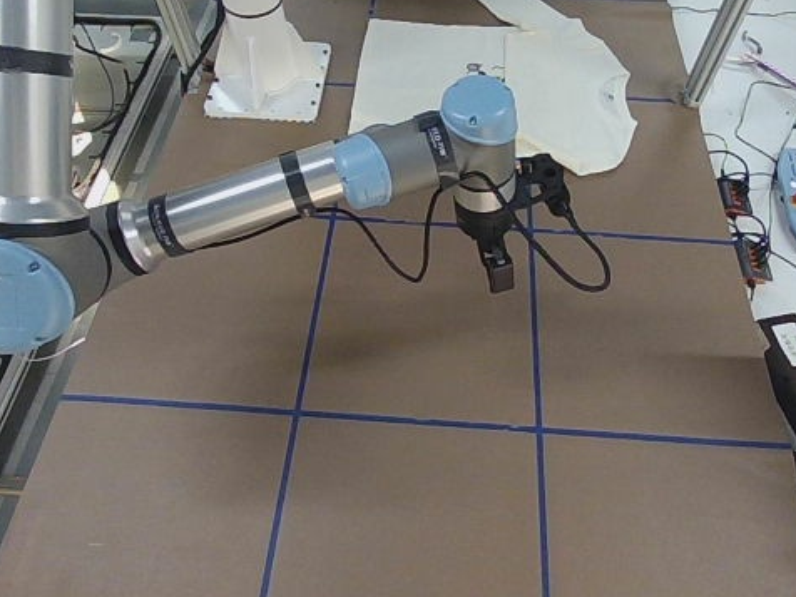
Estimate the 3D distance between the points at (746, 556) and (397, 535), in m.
0.510
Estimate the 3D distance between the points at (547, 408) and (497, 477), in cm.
14.3
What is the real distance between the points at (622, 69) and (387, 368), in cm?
95.6
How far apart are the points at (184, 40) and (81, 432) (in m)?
0.842
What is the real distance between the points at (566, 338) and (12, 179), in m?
0.860
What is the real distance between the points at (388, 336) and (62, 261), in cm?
60.6
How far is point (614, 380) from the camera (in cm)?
105.4
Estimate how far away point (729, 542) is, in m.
0.909
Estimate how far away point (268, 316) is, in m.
1.122
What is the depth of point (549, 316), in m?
1.122
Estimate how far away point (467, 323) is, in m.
1.116
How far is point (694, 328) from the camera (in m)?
1.112
